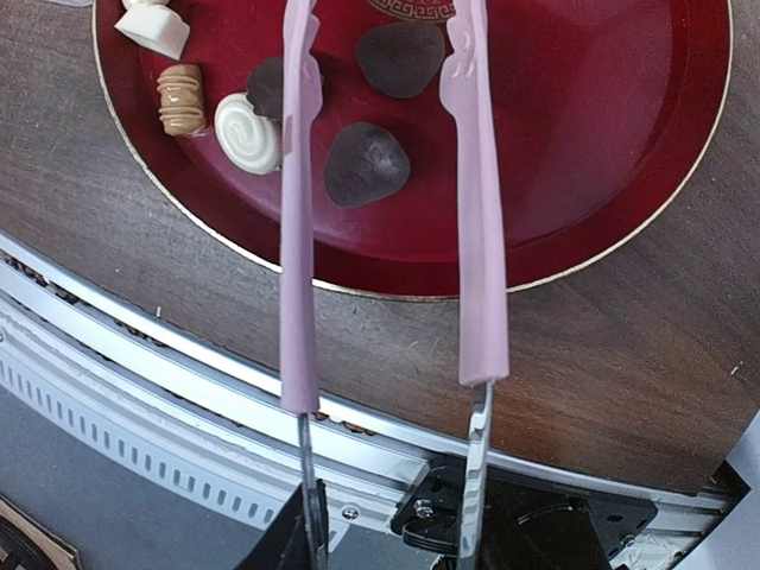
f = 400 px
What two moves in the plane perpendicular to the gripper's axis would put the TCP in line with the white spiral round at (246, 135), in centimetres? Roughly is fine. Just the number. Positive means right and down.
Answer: -6, -8
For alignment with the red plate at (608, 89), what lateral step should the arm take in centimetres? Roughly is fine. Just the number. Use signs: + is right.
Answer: +10
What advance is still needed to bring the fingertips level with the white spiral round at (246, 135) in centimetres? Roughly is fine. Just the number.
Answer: 10
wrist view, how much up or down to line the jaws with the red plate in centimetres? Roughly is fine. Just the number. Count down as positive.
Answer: -11
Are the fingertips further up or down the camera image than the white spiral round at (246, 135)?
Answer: down
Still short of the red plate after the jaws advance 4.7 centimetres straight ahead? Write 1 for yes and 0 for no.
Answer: 1
